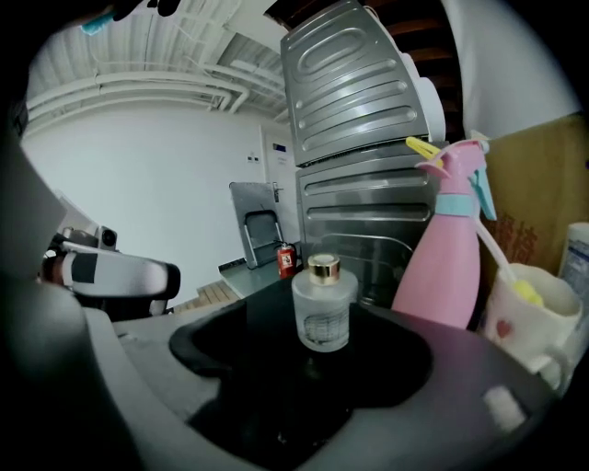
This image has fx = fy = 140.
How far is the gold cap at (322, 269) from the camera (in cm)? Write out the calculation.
Real size ≈ 2.9 cm
Edge pixels: (309, 269), (339, 269)
Apparent size = 339 - 309 = 30 px
Distance from the camera = focal length * real size / apparent size = 140 * 2.9 / 30 = 13.5 cm
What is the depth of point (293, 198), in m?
2.494
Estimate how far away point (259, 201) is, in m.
1.832
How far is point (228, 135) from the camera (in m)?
1.589
